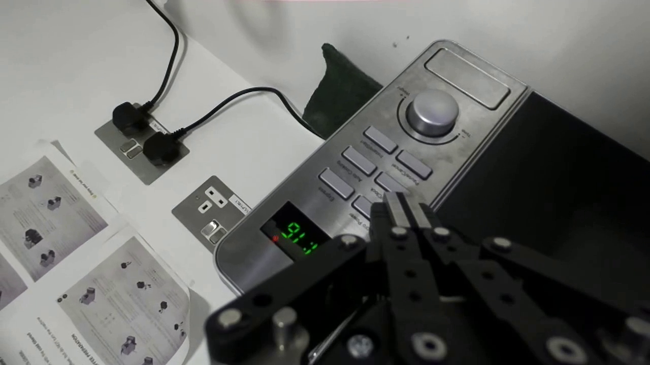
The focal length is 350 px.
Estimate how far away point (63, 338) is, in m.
0.451
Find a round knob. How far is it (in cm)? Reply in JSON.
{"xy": [433, 112], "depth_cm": 22.5}
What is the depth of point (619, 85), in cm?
22.6
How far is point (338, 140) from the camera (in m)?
0.227
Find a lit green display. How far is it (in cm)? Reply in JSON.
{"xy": [296, 231], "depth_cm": 19.9}
